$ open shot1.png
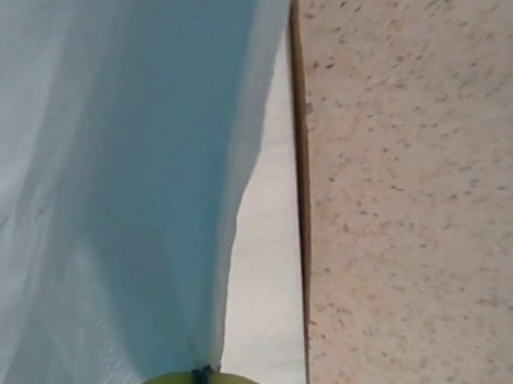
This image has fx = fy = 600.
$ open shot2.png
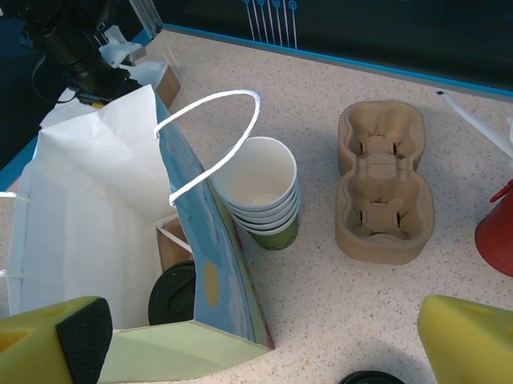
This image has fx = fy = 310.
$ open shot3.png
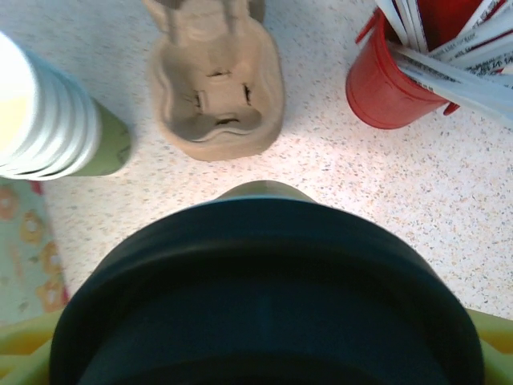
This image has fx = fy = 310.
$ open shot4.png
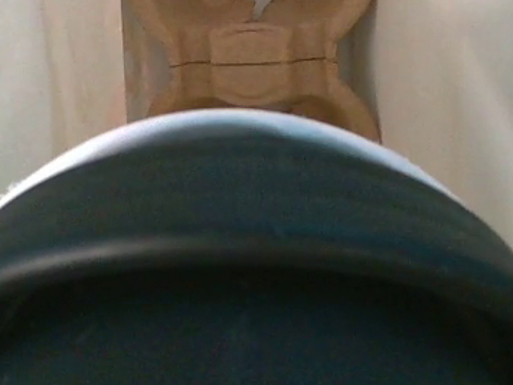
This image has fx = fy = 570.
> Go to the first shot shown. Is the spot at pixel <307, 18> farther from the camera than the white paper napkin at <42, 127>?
yes
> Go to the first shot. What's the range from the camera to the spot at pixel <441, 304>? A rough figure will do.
about 282 millimeters
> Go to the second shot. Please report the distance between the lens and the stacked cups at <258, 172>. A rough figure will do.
about 386 millimeters
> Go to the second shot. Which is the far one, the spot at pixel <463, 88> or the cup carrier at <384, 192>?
the spot at pixel <463, 88>
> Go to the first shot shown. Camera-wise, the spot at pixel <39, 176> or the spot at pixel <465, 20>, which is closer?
the spot at pixel <39, 176>
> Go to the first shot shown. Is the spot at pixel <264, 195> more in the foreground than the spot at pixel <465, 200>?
yes
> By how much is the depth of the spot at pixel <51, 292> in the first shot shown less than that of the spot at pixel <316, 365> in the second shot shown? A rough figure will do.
156 millimeters
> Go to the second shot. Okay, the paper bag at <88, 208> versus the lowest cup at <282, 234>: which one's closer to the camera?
the paper bag
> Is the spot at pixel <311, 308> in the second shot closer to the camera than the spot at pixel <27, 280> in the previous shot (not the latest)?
no
